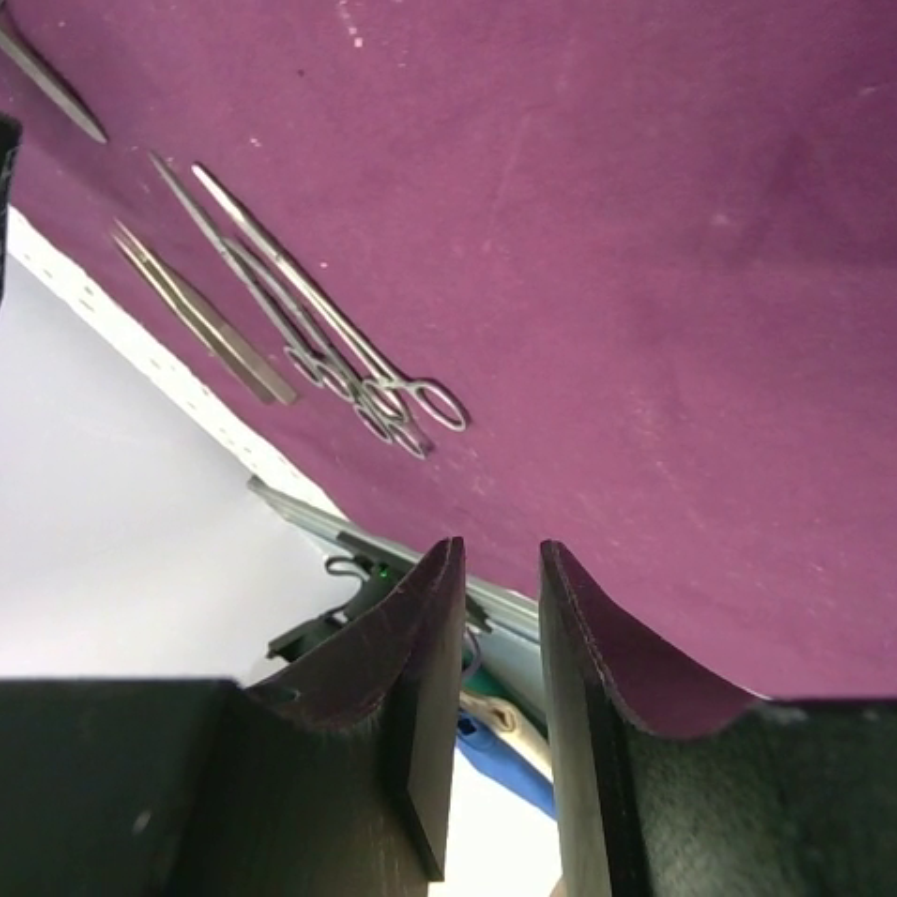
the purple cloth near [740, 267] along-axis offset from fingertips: 4.4 cm.
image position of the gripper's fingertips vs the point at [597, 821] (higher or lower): Higher.
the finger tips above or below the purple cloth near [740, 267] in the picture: Below.
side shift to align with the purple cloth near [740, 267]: Right: 4.9 cm.
